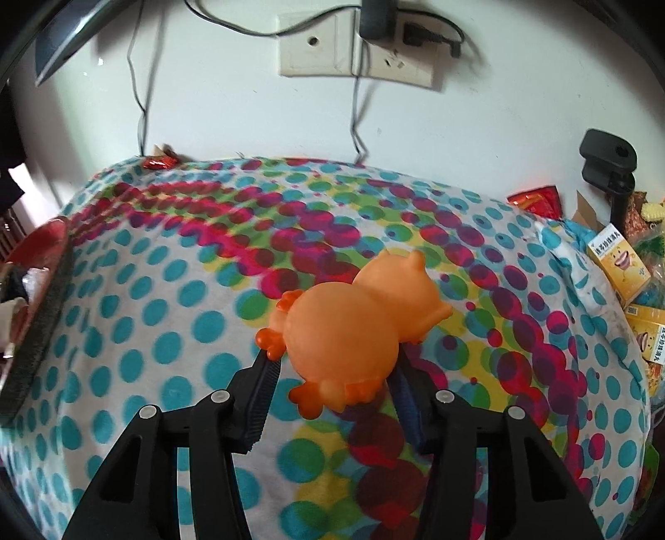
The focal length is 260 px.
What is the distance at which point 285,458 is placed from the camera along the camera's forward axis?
0.104 m

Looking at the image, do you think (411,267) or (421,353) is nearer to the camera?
(411,267)

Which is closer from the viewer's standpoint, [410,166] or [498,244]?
[498,244]

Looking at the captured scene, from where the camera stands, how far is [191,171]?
30.2cm

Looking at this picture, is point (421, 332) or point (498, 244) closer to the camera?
point (421, 332)

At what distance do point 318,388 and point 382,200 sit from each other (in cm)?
20.9

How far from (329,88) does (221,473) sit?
0.321 metres

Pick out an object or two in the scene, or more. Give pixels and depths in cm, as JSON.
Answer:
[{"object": "polka-dot cloth", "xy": [166, 332], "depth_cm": 14.7}]

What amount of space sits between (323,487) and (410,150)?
322mm

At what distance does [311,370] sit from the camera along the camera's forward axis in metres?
0.086

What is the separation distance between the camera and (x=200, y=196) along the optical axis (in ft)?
0.835

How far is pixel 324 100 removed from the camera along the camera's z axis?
0.240 m

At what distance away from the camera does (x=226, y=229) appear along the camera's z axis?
21.6cm

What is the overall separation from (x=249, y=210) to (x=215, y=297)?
0.102 meters

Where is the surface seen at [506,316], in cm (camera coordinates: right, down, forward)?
(13.1, 2.6, 15.8)

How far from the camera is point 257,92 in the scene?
9.52 inches

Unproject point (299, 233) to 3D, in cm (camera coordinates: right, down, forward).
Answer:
(-2.7, -4.1, 21.1)

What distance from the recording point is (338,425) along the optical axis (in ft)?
0.384
